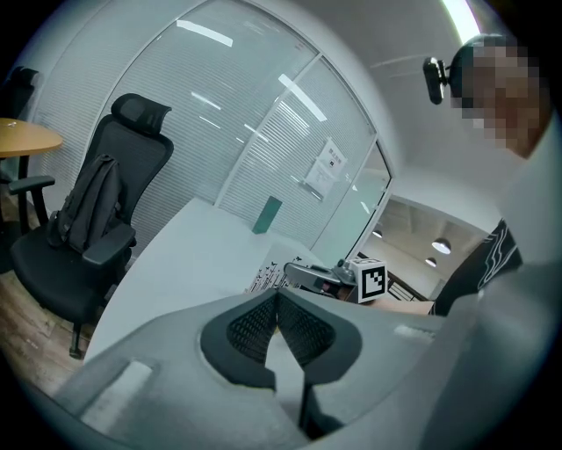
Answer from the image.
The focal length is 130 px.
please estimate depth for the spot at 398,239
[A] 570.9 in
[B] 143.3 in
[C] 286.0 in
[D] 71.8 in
B
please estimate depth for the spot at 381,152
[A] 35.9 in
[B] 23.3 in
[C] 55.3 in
C
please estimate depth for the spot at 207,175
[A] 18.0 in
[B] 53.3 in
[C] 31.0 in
C
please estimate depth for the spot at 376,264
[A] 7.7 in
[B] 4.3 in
A
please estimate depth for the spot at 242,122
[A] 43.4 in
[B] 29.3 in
B
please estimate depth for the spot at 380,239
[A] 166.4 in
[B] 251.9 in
A
